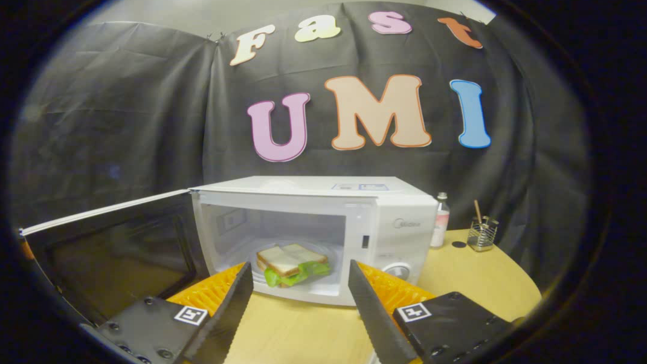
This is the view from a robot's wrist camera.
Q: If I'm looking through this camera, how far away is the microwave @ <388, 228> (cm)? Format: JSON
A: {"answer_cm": 21.8}
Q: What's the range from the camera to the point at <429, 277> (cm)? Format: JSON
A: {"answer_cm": 36.1}
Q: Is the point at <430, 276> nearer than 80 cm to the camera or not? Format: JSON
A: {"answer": true}
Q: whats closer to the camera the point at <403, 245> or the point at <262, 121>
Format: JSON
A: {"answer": "point at <403, 245>"}
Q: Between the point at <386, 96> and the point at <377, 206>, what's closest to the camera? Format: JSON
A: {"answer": "point at <377, 206>"}
